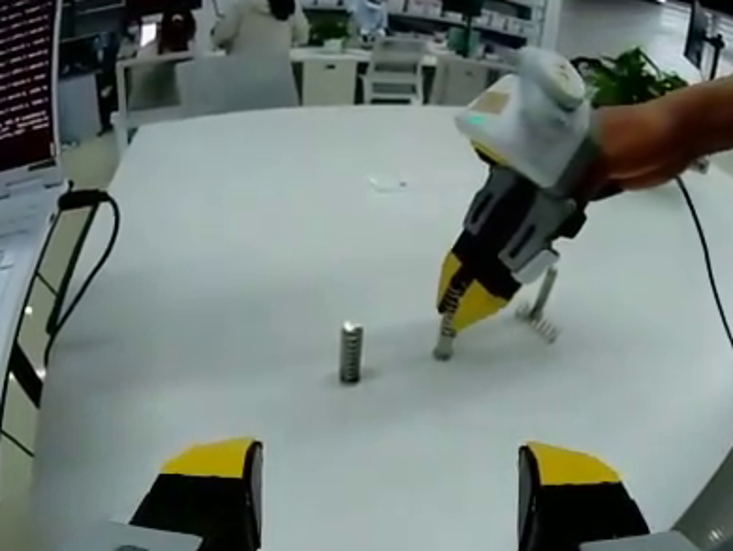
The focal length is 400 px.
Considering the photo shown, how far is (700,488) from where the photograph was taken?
20.6 cm

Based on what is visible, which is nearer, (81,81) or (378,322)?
(378,322)

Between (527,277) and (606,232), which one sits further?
(606,232)

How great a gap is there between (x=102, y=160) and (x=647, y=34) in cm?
739.3

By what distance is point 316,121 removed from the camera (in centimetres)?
95.2

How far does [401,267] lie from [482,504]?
0.900ft

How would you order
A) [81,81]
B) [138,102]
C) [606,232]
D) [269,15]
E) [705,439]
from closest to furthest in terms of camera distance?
[705,439]
[606,232]
[138,102]
[269,15]
[81,81]

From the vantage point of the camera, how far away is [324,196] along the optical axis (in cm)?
58.2

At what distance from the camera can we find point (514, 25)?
17.220ft

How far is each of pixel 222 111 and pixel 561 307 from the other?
114.6cm

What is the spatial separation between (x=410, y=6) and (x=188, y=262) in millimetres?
5802

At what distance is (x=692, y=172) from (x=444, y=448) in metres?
1.528

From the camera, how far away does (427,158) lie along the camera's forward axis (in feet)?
2.488

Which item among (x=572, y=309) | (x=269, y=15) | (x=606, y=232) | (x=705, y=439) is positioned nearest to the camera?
(x=705, y=439)

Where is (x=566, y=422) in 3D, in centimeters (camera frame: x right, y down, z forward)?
(16.0, 12.1, 27.7)

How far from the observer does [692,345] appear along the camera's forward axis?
347mm

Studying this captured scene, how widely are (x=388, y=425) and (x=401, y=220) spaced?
12.54 inches

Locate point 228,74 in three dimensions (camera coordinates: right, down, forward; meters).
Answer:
(-0.458, -0.643, 1.113)

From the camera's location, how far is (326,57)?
2.640 m

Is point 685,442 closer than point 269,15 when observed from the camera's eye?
Yes

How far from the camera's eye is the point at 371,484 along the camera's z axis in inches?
9.34

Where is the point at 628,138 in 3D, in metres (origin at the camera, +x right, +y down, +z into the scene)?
(0.168, -0.089, 0.204)

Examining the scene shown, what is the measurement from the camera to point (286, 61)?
1234mm
